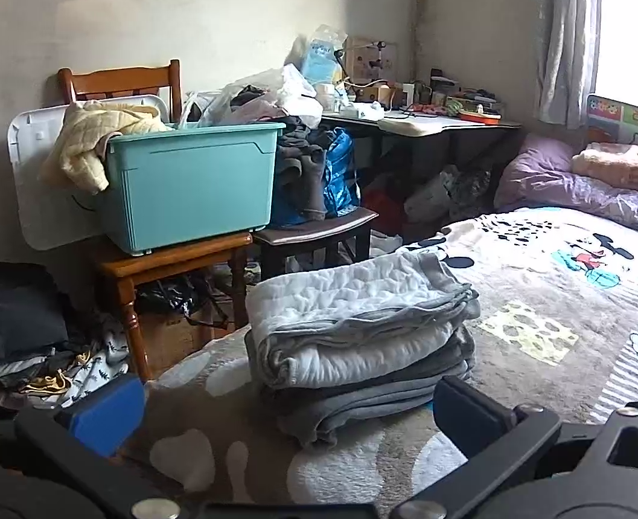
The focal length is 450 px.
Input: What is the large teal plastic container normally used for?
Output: Storing household items
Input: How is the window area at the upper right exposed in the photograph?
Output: The window area is overexposed and appears almost entirely white.
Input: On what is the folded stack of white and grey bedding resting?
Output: On the bed
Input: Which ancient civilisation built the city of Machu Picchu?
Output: Machu Picchu was built by the Inca civilisation.
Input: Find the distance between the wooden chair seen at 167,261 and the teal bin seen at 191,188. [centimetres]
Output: The estimated distance from the teal bin seen at 191,188 to the wooden chair seen at 167,261 is 18 centimeters.
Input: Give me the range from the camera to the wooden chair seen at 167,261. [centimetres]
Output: From the viewpoint of this photo, the wooden chair seen at 167,261 is 104 centimeters away.
